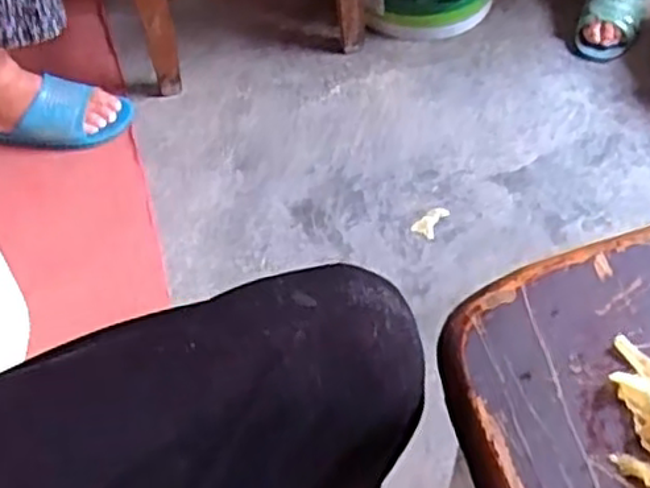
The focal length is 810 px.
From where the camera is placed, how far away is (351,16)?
1055 millimetres

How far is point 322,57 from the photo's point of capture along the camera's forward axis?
45.24 inches

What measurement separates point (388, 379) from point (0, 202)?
807 millimetres

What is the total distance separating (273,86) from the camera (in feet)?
3.684

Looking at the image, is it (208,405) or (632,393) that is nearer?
(208,405)

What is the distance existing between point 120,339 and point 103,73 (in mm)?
813

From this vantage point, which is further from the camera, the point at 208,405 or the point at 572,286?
the point at 572,286

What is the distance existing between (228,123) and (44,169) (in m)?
0.249

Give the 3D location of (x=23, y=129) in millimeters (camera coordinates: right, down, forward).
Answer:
(-388, -148, 1020)

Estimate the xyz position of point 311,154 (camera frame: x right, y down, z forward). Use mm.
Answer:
(-18, -119, 1052)

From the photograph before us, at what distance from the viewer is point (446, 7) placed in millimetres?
1122

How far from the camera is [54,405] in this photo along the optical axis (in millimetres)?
380

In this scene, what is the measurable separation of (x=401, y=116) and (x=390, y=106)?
0.071 ft

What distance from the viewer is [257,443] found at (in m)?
0.378

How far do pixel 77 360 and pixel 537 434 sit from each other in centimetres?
22.8

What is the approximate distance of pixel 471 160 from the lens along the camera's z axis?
1.041 meters

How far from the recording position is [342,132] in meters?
1.069

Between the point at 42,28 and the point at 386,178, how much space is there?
1.497 feet

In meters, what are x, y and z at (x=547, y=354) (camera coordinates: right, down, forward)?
(0.118, 0.056, 0.445)

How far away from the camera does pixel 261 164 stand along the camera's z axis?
41.22 inches
